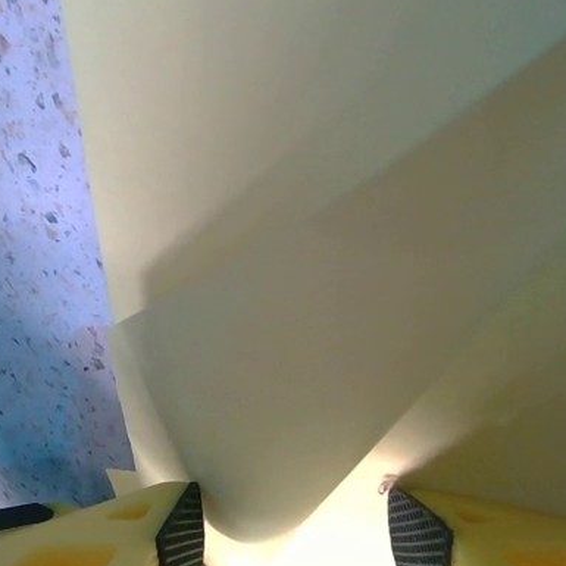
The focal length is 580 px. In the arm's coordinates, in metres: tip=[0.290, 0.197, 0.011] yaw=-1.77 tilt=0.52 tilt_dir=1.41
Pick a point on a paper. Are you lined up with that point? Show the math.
Paper: at (340, 233)
Spot straight below the gripper: (320, 490)
Gap right in the image ≈ 0.004 m
Gap up in the image ≈ 0.048 m
Image right, in the arm's axes = (cos(yaw), sin(yaw)) = (cos(-1.77), sin(-1.77)) = (-0.198, -0.980)
Image up, in the arm's axes = (-sin(yaw), cos(yaw)) = (0.980, -0.198)
Move = gap right × image right + gap up × image up = 0.004 × (-0.198, -0.980) + 0.048 × (0.980, -0.198) = (0.046, -0.013) m
Target = tip + move = (0.290, 0.197) + (0.046, -0.013) = (0.336, 0.184) m
Distance to move = √(0.046² + (-0.013)²) = 0.048 m
Lined up (within 0.02 m)? 0.048 ≥ 0.02, so no
